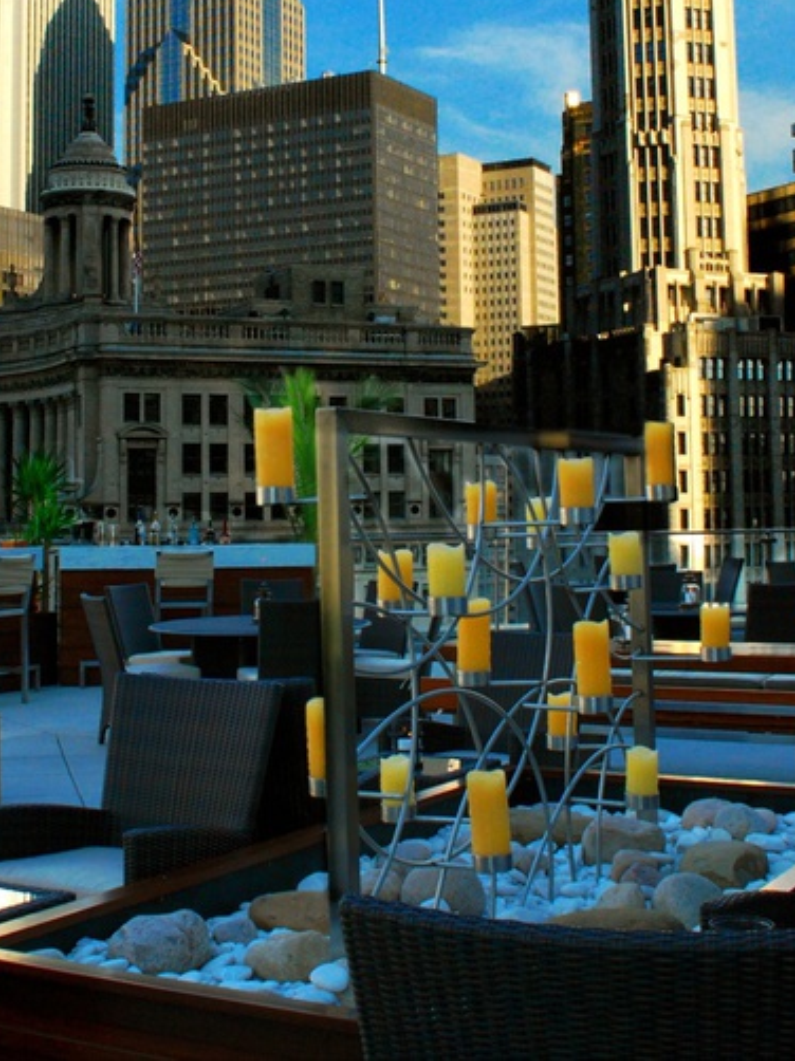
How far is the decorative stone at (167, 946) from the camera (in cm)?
400.4
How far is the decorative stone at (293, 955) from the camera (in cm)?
396.5
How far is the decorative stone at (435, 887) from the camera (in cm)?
429.7
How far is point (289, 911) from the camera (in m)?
4.449
